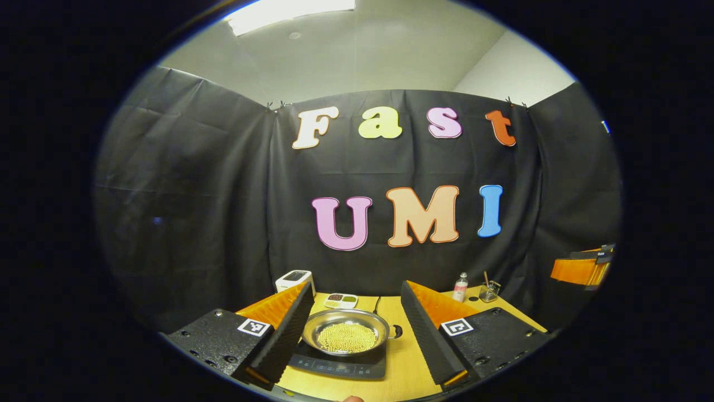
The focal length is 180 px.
Length of the straight line joining the point at (254, 138) and the pot at (346, 335) (centimeters)? No need to be exact. Just the number.
=> 120
What's the camera's distance to the pot at (346, 335) (centimeters)? No need to be exact. Just the number.
=> 44
closer one? the point at (249, 90) / the point at (234, 194)
=> point at (234, 194)
From this vantage point, how far off is the point at (255, 187) (centimeters)? No need to be exact. Just the number.
=> 88
What is the depth value of the point at (261, 211) (centimeters)? No need to be exact. Just the number.
=> 90
How far from the point at (234, 194) is the point at (255, 187) (centimeters)? No need to be exact. Just the number.
=> 16
The point at (438, 106) and the point at (394, 272): distance (centimeters)? No need to be exact. Just the number.
=> 103
